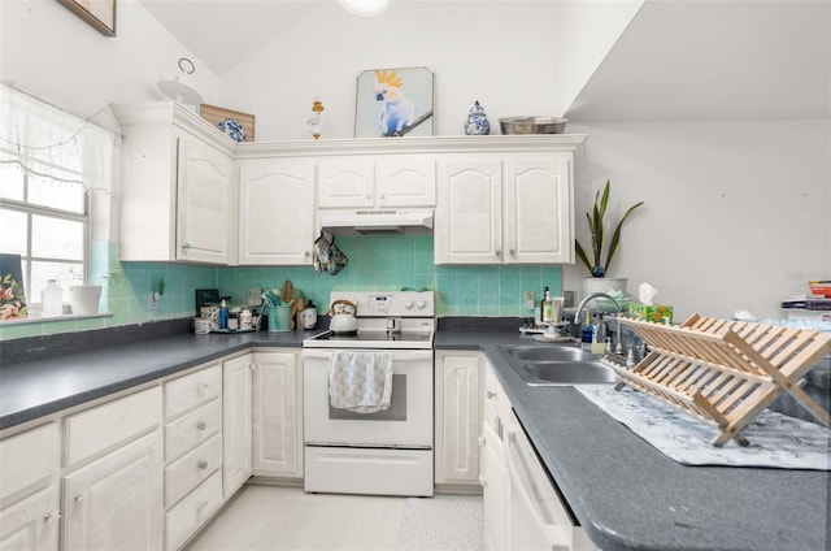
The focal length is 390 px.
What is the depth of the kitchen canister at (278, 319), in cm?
268.2
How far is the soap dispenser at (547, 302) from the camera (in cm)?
251.1
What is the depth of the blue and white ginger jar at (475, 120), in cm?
265.0
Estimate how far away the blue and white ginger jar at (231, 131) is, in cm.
266.8
